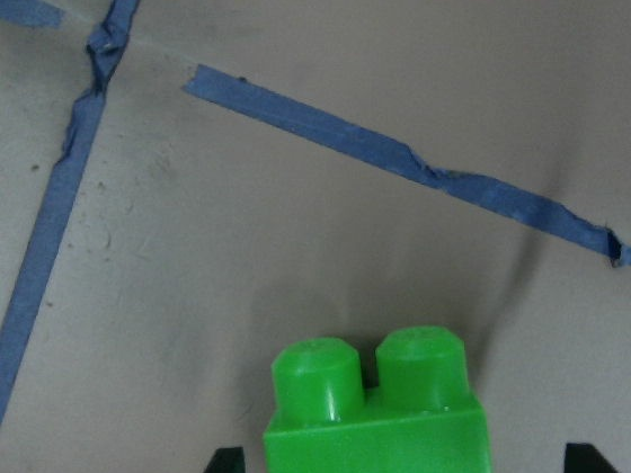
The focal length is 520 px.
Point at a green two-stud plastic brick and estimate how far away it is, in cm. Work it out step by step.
Location: (387, 461)
Edges: (266, 450), (486, 429)
Apparent size = √((486 − 266)² + (450 − 429)²) = 221 px
Real size ≈ 6.1 cm
Depth = focal length × real size / apparent size = 520 × 6.1 / 221 = 14.4 cm
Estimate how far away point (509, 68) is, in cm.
16.3
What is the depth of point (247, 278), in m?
0.172
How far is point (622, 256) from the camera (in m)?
0.166
